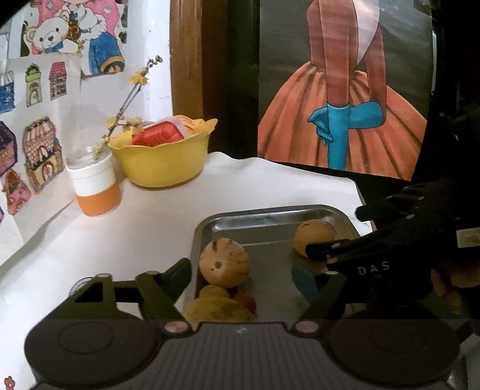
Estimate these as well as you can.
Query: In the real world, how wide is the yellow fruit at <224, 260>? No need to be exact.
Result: 5 cm
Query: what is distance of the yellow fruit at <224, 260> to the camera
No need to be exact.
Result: 20 cm
